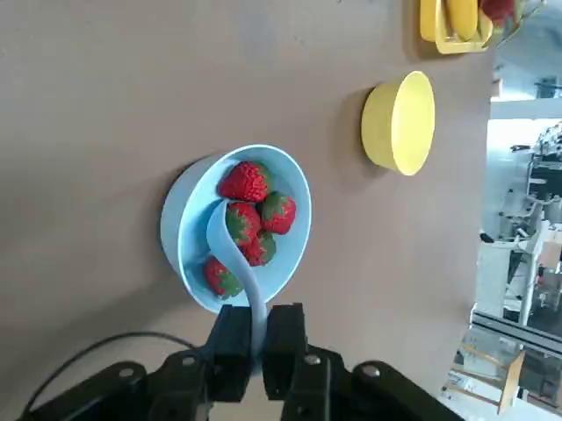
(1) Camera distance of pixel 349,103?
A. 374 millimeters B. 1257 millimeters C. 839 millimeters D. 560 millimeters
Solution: A
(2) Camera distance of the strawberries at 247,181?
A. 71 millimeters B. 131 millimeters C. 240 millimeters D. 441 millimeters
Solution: C
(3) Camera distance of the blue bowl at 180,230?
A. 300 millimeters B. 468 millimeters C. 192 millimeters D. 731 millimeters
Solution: C
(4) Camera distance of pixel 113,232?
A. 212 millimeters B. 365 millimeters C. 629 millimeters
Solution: A
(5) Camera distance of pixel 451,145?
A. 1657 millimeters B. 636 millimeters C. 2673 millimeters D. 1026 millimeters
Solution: B
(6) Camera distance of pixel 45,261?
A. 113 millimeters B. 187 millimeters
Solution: B
